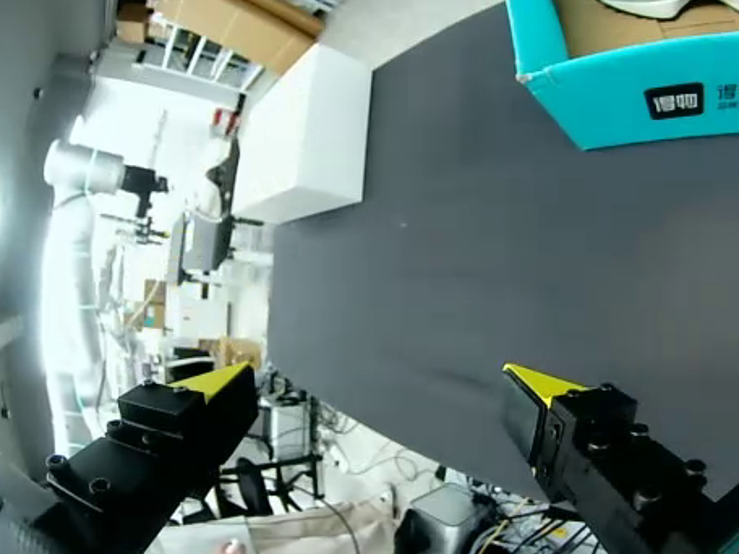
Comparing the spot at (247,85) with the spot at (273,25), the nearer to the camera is the spot at (273,25).
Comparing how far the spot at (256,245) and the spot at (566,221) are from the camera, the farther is the spot at (256,245).
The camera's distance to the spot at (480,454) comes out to 39cm.
